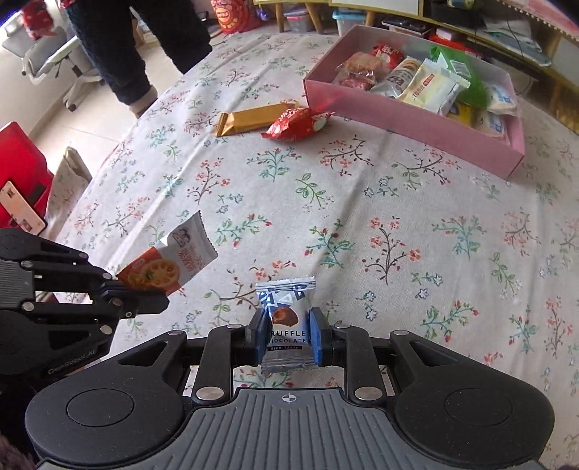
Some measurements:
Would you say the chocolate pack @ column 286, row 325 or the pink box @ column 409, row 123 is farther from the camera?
It would be the pink box.
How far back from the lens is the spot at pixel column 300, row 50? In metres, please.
Roughly 0.36 metres.
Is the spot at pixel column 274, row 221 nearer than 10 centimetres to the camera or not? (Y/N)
N
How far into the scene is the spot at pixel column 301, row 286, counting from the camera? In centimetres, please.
It's about 14 centimetres away.
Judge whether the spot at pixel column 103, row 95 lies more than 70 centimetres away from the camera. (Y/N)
Y
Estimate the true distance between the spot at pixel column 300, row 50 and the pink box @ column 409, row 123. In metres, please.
About 0.26 metres, straight-line.
